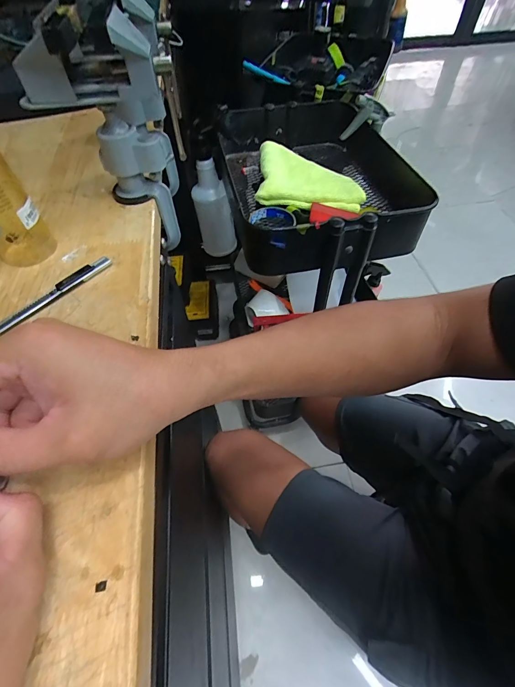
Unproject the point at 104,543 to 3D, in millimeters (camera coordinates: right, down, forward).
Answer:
(-88, 115, 193)

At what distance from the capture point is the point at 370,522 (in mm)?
460

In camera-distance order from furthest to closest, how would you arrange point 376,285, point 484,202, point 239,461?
point 484,202 → point 376,285 → point 239,461

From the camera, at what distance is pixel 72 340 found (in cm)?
18.2

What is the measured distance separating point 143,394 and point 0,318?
0.637ft

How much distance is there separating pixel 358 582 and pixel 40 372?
1.418 ft

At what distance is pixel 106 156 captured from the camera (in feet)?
1.152

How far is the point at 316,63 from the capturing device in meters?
0.941

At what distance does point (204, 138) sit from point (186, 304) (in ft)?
2.117

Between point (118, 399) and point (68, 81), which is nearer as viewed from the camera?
point (118, 399)

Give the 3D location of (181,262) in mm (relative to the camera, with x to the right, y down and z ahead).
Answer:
(-270, -284, 1181)

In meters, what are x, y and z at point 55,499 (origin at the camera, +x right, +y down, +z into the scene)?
(-0.125, 0.096, 0.207)

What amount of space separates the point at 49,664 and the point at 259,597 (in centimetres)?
82.8

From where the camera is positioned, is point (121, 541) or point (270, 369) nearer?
point (121, 541)

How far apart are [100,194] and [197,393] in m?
0.318

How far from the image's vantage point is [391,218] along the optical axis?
485 mm

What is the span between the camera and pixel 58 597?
0.588ft

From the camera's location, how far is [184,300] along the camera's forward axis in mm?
1222

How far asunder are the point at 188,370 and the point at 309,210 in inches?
19.23

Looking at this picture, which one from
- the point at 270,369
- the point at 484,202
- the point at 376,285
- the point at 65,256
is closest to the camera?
the point at 270,369

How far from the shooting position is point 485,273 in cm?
158.1

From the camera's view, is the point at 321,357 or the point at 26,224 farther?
the point at 26,224

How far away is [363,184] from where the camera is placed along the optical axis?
67.5 cm
